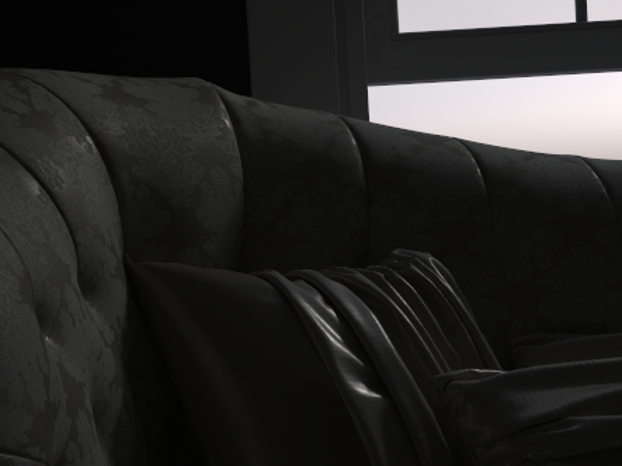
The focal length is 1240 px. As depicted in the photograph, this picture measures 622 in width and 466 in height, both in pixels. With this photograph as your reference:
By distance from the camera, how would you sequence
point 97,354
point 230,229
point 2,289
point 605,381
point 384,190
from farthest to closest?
point 384,190 > point 230,229 > point 605,381 > point 97,354 > point 2,289

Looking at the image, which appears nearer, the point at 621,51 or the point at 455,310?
the point at 455,310

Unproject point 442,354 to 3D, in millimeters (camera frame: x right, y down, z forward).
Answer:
(182, 168, 1722)

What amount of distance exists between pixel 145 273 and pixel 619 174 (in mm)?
884

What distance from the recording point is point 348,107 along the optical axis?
260cm

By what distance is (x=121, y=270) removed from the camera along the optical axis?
162 cm

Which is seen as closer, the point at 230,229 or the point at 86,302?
the point at 86,302

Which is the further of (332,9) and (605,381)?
(332,9)

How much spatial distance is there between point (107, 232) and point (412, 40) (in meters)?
1.22

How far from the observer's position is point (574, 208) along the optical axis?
2.03m

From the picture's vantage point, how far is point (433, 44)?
104 inches

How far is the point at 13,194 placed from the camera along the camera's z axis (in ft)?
4.59

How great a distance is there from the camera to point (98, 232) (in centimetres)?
156

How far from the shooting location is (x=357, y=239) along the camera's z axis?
1959mm

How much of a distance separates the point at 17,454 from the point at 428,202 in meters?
1.04

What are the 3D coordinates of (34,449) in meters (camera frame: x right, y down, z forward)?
(-0.25, 0.19, 1.11)

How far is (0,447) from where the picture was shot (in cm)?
106

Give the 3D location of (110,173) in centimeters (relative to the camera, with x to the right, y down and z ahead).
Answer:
(-27, -8, 169)

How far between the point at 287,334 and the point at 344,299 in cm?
12

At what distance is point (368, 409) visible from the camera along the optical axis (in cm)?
154

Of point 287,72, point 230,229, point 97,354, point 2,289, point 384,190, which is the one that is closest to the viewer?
point 2,289

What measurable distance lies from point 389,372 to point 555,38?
4.17 ft

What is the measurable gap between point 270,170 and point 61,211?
51 centimetres
